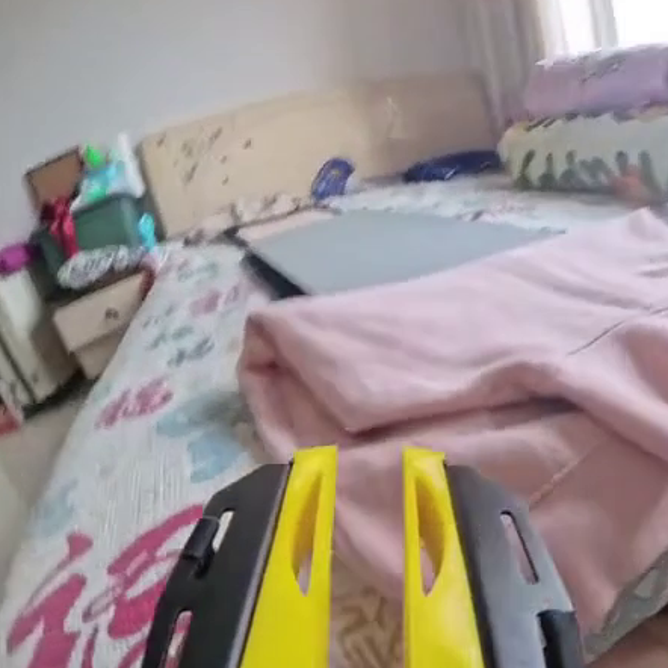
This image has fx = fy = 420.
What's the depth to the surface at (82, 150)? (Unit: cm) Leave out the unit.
205.8
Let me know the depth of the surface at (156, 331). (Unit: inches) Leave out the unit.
34.7
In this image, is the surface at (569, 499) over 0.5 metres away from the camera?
No.
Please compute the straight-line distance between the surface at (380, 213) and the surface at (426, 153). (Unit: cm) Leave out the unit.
136.7
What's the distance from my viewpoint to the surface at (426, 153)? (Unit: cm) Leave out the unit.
253.3
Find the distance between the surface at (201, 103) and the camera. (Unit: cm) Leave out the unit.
222.4
